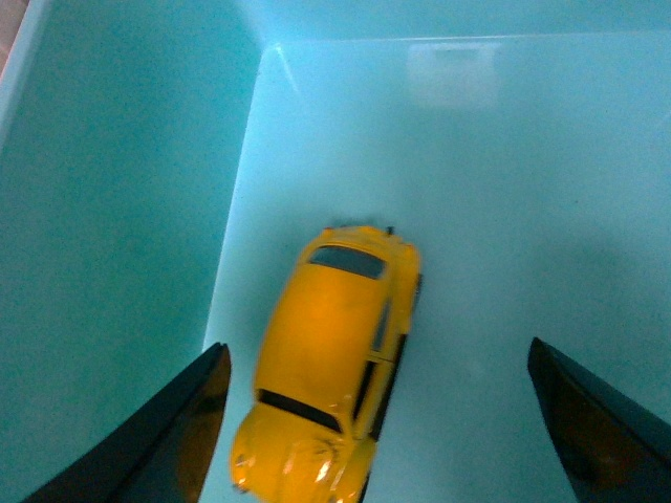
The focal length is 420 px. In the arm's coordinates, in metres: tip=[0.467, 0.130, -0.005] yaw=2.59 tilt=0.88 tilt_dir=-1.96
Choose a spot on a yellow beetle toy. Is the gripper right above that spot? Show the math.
Yellow beetle toy: at (330, 372)
Where the gripper would land: (380, 357)
Gap right in the picture: about -0.013 m
Gap up in the picture: about -0.005 m
Picture right, in the arm's axes = (cos(yaw), sin(yaw)) = (cos(2.59), sin(2.59)) = (-0.852, 0.524)
Picture up, in the arm's axes = (-sin(yaw), cos(yaw)) = (-0.524, -0.852)
Move = gap right * picture right + gap up * picture up = -0.013 * (-0.852, 0.524) + (-0.005) * (-0.524, -0.852) = (0.014, -0.003) m
New position = tip + move = (0.467, 0.130) + (0.014, -0.003) = (0.481, 0.127) m
Distance to move = sqrt(0.014^2 + (-0.003)^2) = 0.014 m
Lined up (within 0.02 m)? 0.014 < 0.02, so yes
